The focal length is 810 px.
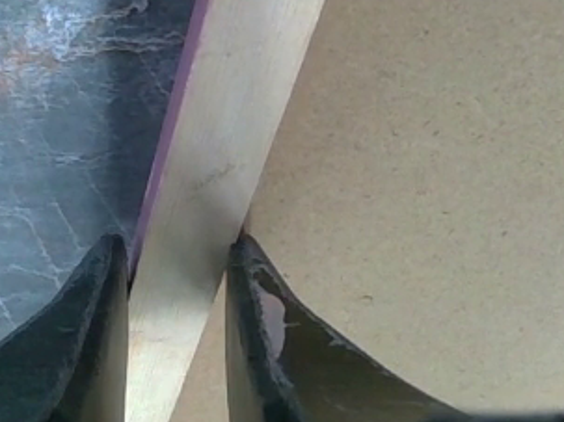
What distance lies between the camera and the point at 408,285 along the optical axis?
16.4 centimetres

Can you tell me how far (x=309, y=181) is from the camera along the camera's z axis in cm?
14.5

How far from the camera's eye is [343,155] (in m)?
0.142

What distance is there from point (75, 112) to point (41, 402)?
76 millimetres

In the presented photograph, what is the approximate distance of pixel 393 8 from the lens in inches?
4.86

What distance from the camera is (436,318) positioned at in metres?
0.171

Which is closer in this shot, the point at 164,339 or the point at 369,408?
the point at 369,408

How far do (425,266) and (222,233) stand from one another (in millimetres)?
45

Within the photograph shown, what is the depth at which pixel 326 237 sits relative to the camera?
154mm

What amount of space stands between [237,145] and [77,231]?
0.160ft

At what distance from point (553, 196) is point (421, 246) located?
2.5 cm

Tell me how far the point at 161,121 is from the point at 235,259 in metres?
0.030

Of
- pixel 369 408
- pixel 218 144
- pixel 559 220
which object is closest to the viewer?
pixel 369 408

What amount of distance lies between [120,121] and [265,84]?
0.034m

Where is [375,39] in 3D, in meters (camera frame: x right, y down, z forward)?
(0.014, -0.027, 0.127)

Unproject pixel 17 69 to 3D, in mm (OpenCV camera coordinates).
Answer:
(-46, -24, 133)

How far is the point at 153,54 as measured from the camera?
0.439 feet

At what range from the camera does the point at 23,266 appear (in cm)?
16.5

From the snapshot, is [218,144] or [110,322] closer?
[110,322]

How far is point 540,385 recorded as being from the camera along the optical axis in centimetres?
18.7

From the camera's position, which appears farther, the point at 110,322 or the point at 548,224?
the point at 548,224

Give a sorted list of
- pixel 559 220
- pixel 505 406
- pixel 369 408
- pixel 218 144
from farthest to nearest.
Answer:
pixel 505 406 → pixel 559 220 → pixel 218 144 → pixel 369 408

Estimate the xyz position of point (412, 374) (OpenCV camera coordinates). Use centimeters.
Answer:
(2.8, 3.5, 18.3)
